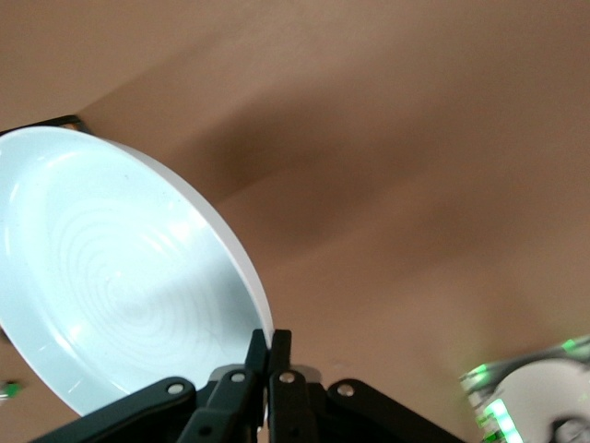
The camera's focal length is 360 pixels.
<question>Depth estimate for the plate at pixel [110, 286], please.</question>
<answer>183 mm</answer>
<question>The point at [178, 220]: less than 400 mm from camera? (yes/no)</question>
<answer>Yes</answer>
<question>The plate at pixel [110, 286] and the point at [380, 116]: distance?</question>
<answer>338 mm</answer>
<question>the camera and the point at [194, 219] less than 100 mm apart? (yes/no)</question>
<answer>No</answer>
<question>How far is the point at [230, 162] located from the point at [178, 220]?</question>
<answer>310 mm</answer>
<question>Depth of the point at [574, 370] minus depth of the point at [380, 116]?</question>
<answer>125 mm</answer>
<question>Please report the distance between the lens and the point at [575, 389].</question>
<answer>509 mm</answer>
